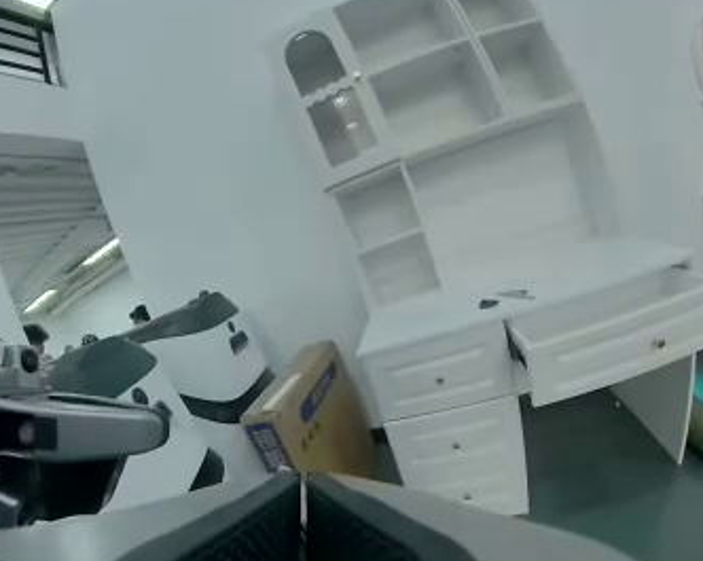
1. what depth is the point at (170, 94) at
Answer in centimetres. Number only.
146.0
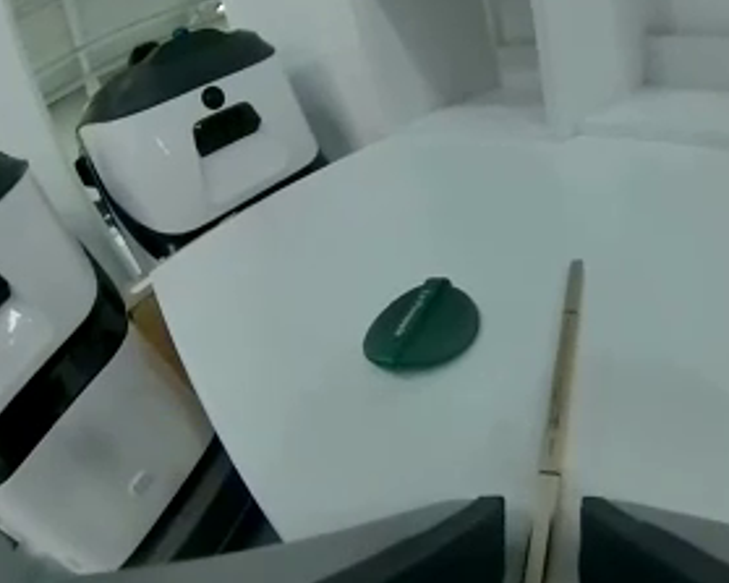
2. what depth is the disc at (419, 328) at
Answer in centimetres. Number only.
17.6
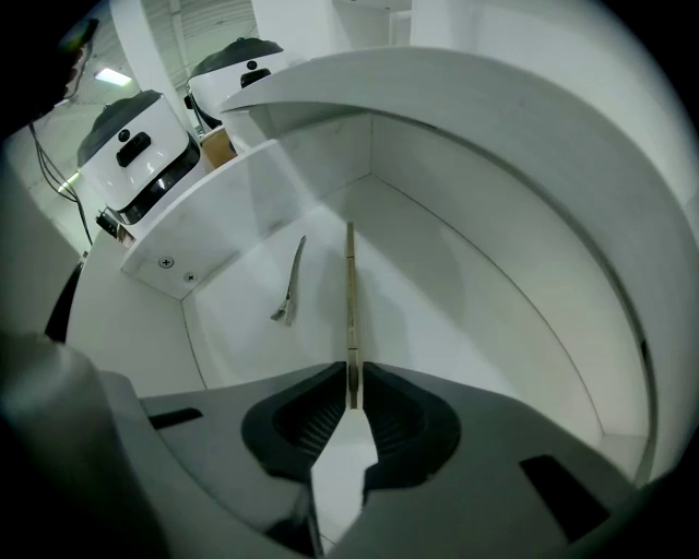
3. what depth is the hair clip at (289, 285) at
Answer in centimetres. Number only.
13.5
